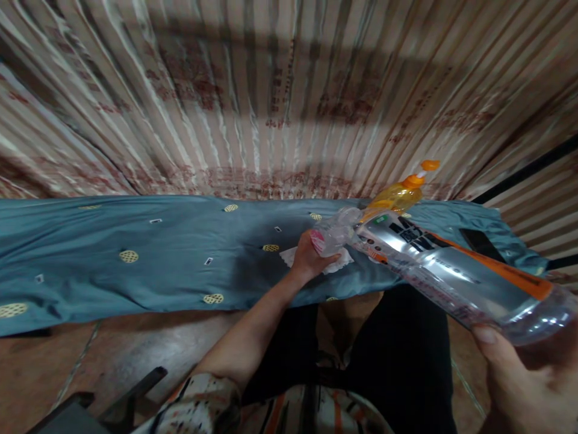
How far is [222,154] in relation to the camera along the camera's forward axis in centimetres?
97.5

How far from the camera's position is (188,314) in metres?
0.734

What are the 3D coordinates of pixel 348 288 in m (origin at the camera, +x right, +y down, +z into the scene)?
(0.132, 0.205, 0.403)

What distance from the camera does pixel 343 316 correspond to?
2.470 ft

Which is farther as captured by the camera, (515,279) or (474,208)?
(474,208)

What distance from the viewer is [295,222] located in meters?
0.545

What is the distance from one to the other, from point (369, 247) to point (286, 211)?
1.206 feet

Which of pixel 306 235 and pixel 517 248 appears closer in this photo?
pixel 306 235

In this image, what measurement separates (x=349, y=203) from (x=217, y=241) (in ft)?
1.355

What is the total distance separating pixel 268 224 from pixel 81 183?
1133mm

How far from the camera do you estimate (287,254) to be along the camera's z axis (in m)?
0.459

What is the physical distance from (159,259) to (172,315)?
48.4cm

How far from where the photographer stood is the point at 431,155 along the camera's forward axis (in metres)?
0.947

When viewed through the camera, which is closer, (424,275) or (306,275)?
(424,275)

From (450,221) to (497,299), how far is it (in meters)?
0.583

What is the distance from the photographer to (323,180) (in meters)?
1.077

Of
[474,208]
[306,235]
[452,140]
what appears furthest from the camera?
[452,140]

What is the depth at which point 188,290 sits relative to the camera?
0.383 metres

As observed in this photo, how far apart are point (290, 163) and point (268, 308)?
0.938 meters

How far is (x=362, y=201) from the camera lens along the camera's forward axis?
0.619 metres

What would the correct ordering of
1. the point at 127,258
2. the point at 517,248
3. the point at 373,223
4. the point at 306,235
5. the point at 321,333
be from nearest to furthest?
the point at 373,223, the point at 306,235, the point at 127,258, the point at 517,248, the point at 321,333

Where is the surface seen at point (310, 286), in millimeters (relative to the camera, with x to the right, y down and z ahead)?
(47, 195, 400)

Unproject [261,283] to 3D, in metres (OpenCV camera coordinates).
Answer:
(-0.055, 0.183, 0.401)
